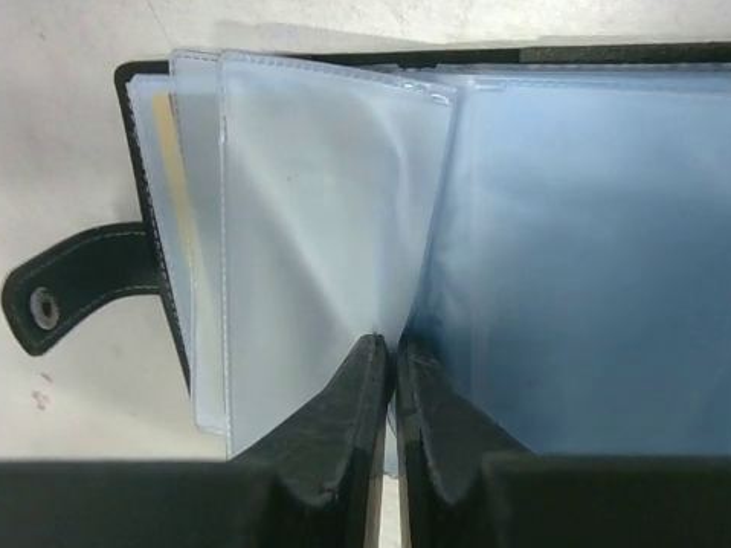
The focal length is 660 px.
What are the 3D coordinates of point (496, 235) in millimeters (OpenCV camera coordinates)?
(25, -7, 123)

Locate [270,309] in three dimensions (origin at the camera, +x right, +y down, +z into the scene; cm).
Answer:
(-2.2, 0.8, 15.9)

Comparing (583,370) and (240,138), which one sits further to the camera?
(240,138)

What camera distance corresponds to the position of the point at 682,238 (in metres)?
0.108

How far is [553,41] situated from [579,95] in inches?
0.44

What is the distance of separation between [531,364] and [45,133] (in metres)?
0.147

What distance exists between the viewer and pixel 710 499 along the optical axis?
0.104 ft

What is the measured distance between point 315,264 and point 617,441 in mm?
72

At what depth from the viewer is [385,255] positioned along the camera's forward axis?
0.135 m

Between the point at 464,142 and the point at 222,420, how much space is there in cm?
10.6

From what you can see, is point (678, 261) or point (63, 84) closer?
point (678, 261)

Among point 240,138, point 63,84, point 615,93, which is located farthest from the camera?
point 63,84

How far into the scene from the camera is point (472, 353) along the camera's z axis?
0.437ft

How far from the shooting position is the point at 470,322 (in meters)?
0.131

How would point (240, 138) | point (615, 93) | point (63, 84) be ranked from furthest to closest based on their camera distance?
point (63, 84)
point (240, 138)
point (615, 93)

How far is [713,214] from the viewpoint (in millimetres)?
105

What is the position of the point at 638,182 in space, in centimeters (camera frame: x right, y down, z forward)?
(4.6, -1.5, 10.8)

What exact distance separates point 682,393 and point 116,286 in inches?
5.34

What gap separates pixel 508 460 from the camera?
34 mm

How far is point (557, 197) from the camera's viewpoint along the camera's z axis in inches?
4.53

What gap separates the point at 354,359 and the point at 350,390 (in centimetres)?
1.8

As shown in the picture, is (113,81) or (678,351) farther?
(113,81)

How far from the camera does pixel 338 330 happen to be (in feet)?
0.487
